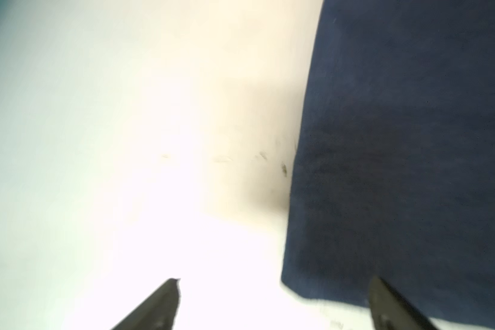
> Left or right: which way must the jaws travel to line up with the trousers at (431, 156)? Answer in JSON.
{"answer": "right"}
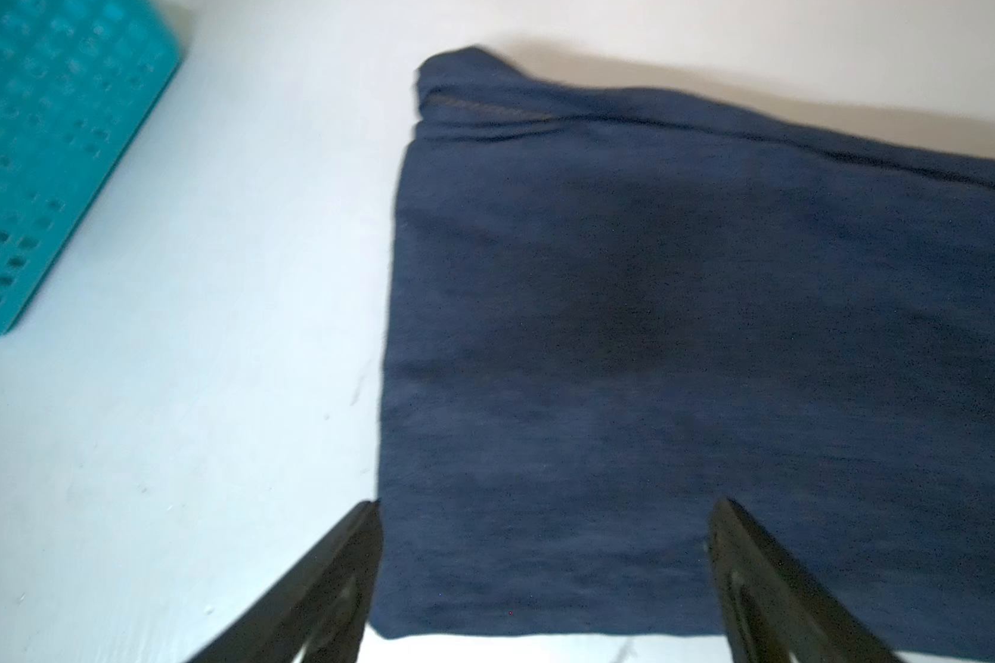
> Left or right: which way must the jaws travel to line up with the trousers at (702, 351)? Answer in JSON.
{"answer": "right"}
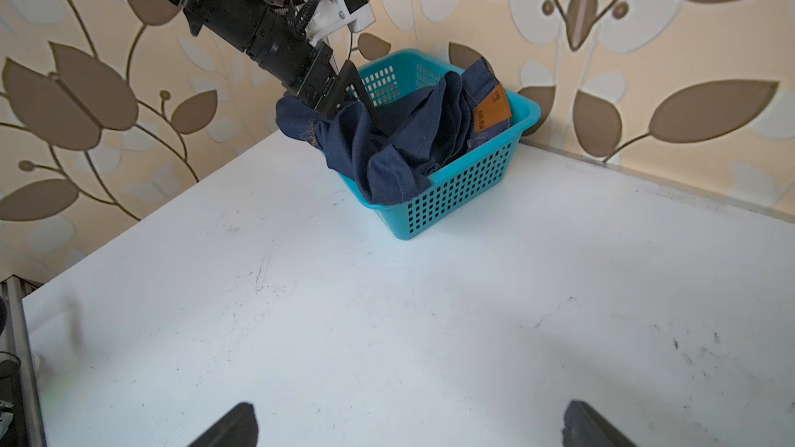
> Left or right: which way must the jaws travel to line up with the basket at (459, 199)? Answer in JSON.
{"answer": "right"}
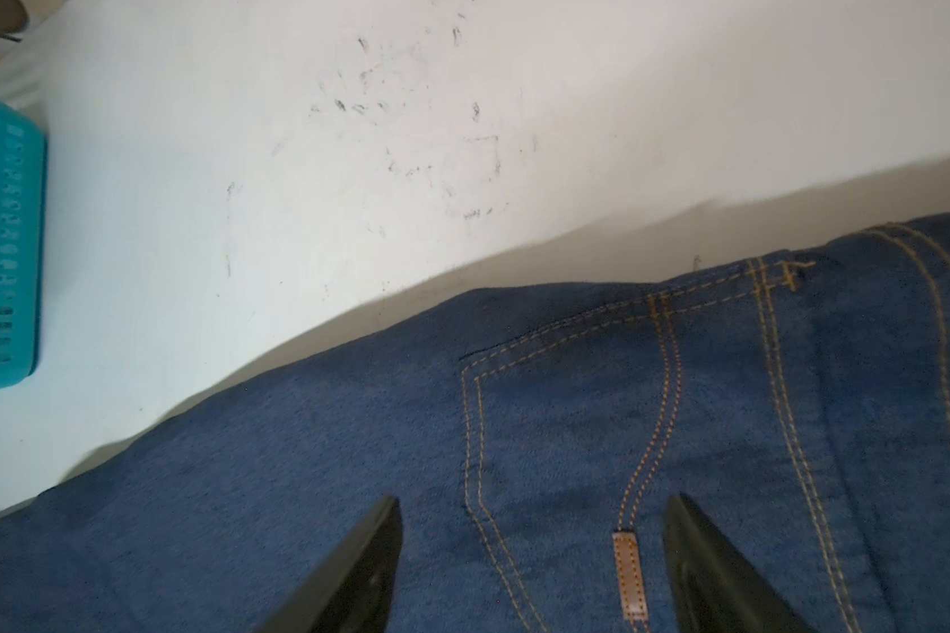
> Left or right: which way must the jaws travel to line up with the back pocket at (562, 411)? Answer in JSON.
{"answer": "right"}
